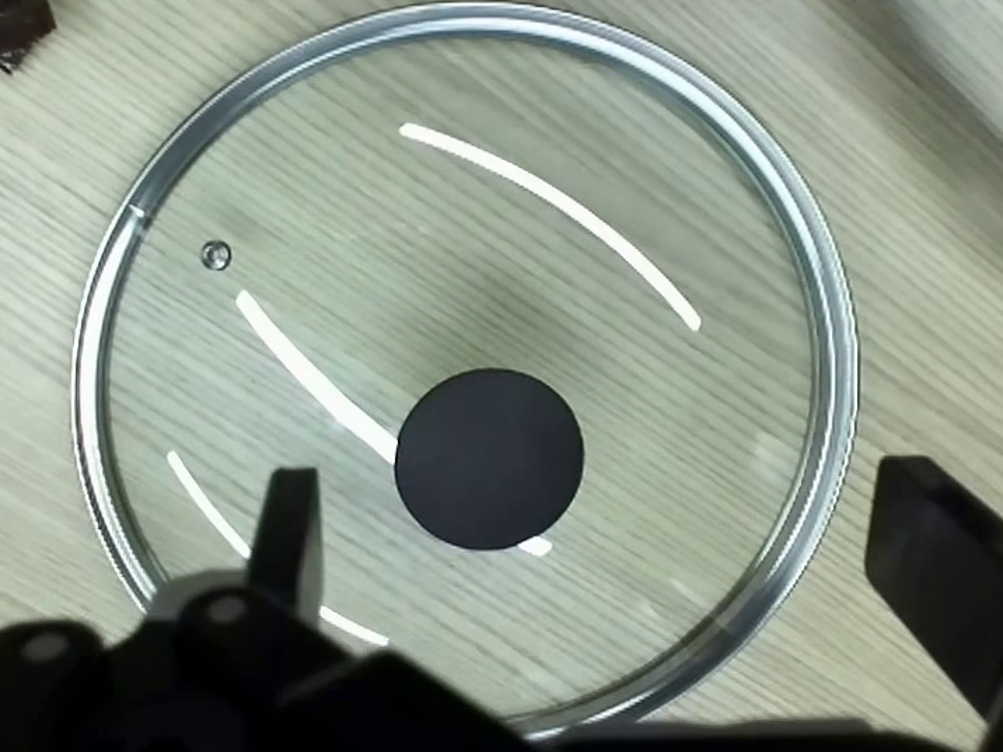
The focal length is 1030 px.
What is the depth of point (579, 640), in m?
0.410
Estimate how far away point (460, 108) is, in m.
0.354
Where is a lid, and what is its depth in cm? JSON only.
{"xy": [467, 282], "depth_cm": 37.1}
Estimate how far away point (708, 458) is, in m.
0.395
